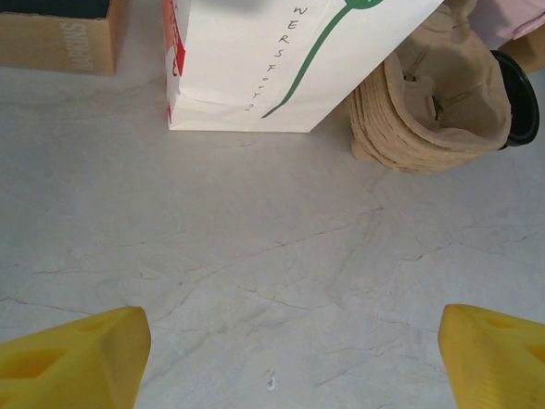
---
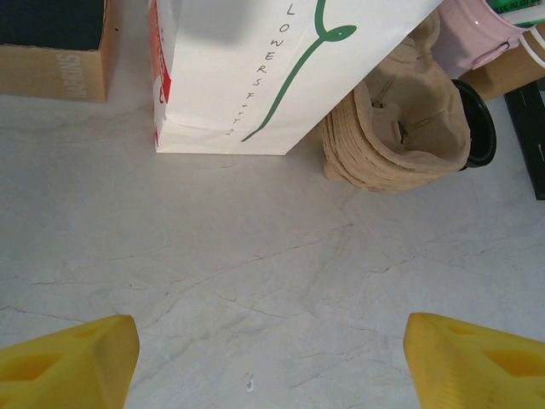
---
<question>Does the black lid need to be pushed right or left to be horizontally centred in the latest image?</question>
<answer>left</answer>
